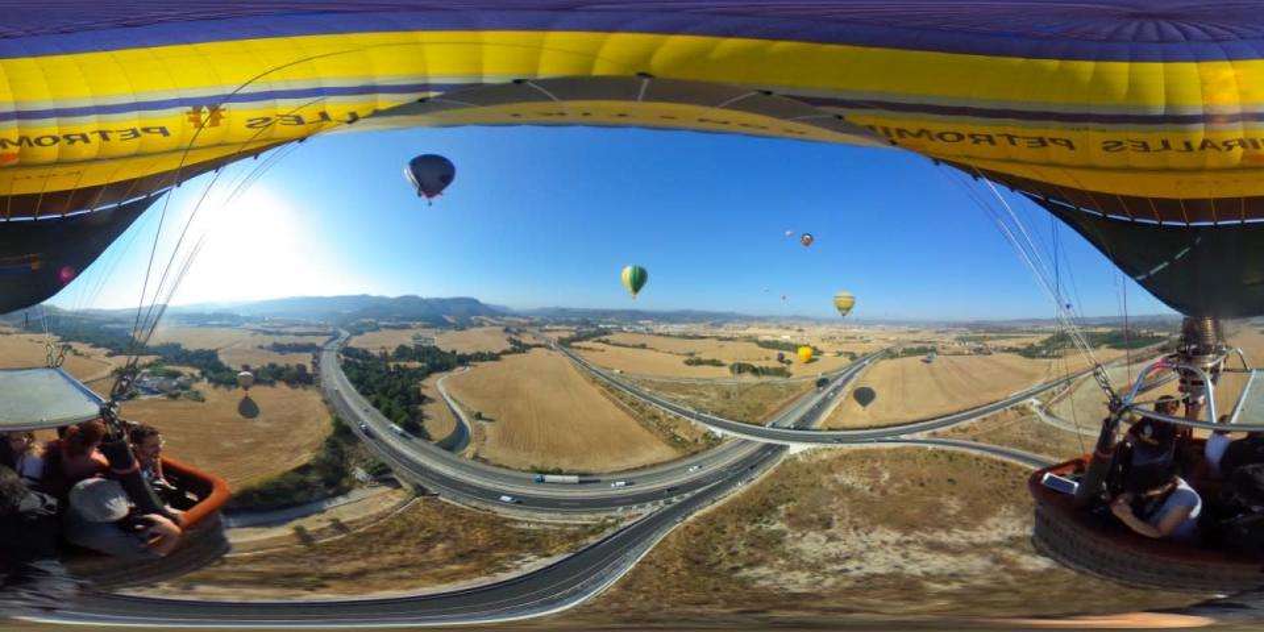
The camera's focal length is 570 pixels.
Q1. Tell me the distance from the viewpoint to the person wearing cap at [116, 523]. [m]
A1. around 3.29 meters

